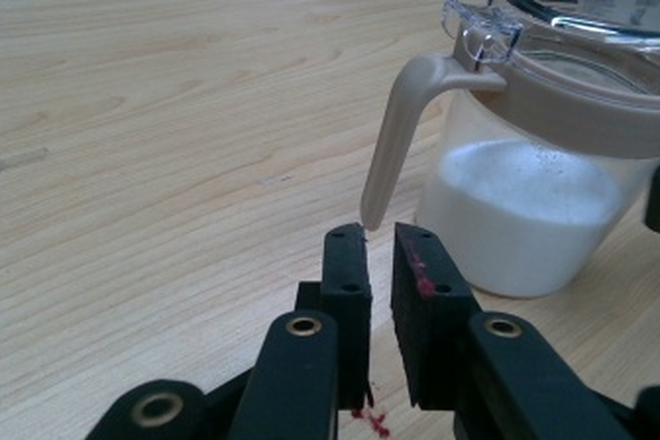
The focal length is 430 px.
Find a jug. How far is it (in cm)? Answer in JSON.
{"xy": [576, 107], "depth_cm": 12.1}
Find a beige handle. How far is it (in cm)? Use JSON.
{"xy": [433, 73], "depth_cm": 12.9}
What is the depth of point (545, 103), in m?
0.124
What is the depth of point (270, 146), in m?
0.242
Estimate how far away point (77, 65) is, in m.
0.281
